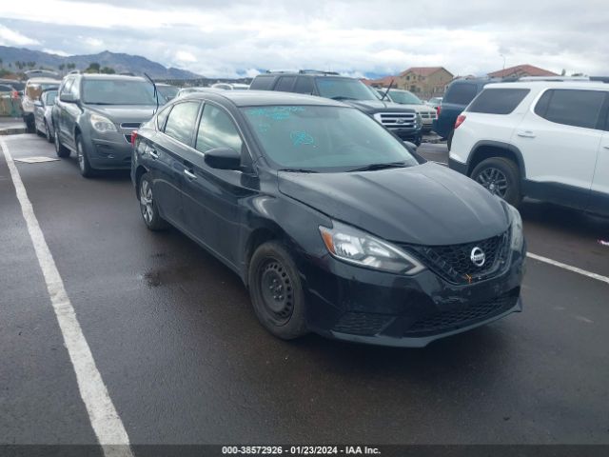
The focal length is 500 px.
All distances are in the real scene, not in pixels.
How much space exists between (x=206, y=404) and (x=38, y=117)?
48.8 ft

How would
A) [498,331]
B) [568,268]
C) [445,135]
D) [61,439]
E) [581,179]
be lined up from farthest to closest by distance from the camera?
[445,135], [581,179], [568,268], [498,331], [61,439]

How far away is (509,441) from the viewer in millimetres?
2691

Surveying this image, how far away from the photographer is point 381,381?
321cm

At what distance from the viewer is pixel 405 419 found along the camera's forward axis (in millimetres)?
2850

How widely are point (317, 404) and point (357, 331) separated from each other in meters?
0.50

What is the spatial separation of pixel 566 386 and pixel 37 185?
27.8 ft

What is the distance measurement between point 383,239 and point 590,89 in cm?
515

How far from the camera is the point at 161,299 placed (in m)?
4.31

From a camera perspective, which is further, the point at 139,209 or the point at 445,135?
the point at 445,135

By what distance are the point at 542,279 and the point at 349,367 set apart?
8.69ft

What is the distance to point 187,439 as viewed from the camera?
2.64 meters

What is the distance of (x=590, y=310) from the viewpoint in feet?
14.0

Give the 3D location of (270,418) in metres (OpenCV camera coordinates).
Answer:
(-0.19, 1.08, 2.82)

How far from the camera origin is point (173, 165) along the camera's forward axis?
4.98 m

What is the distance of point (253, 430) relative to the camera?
8.92 ft

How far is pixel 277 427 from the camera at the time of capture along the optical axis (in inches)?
109

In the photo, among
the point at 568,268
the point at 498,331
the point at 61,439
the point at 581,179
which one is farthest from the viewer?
the point at 581,179

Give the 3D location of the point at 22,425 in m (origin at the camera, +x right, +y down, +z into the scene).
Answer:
(-1.53, 1.06, 2.70)

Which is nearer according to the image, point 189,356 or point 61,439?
point 61,439

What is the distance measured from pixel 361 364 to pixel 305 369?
39 centimetres

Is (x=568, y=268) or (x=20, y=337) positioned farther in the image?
(x=568, y=268)

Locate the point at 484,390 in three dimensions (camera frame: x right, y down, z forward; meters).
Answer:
(1.13, 1.02, 3.12)
